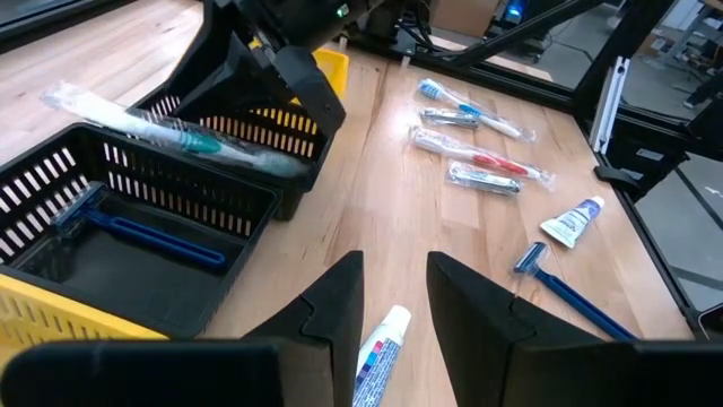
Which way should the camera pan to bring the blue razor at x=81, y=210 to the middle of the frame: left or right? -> Left.
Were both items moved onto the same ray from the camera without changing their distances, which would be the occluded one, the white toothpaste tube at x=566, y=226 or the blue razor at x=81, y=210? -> The white toothpaste tube.
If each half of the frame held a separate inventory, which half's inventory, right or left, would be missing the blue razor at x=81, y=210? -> Right.
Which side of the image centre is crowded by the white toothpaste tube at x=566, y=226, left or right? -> Right.
